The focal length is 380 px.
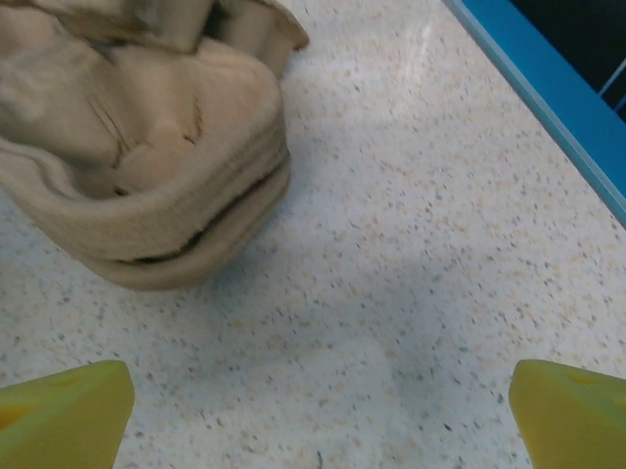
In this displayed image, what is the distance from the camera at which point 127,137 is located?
0.610 ft

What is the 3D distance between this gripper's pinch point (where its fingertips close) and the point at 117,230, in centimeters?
7.9

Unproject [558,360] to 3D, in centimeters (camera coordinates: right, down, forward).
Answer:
(11.7, 5.8, 18.1)

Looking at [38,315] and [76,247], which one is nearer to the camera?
[76,247]

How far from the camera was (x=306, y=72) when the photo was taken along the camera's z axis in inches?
11.53

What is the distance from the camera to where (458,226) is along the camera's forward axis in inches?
8.69

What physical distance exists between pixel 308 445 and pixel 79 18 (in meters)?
0.192

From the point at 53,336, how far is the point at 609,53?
402 mm

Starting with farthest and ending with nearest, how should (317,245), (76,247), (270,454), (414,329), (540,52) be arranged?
(540,52)
(317,245)
(414,329)
(270,454)
(76,247)

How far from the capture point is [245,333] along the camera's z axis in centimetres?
18.9

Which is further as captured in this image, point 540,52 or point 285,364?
point 540,52

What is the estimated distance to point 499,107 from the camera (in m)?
0.272

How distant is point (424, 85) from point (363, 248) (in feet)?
0.492

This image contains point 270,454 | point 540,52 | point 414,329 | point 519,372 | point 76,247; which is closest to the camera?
point 519,372

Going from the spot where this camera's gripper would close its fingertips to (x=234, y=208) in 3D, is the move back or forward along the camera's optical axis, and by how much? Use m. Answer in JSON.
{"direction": "forward", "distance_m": 0.059}

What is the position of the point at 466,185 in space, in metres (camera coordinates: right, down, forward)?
(0.094, -0.033, 0.236)

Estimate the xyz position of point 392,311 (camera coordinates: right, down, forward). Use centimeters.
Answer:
(4.0, 3.7, 19.5)

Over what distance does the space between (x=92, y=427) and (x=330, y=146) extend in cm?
20.9

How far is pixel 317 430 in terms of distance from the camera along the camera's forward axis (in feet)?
0.547

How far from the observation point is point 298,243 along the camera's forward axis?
0.707 ft

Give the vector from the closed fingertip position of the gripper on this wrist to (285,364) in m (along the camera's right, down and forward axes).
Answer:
(-0.015, 0.025, 0.088)

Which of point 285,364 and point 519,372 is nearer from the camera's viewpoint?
point 519,372

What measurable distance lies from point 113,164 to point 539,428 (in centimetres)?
19.2

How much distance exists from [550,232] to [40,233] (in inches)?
11.60

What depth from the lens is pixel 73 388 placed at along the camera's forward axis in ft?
0.247

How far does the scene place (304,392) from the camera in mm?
175

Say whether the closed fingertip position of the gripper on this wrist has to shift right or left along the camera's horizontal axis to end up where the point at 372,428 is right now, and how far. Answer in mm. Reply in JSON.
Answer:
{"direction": "right", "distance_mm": 24}
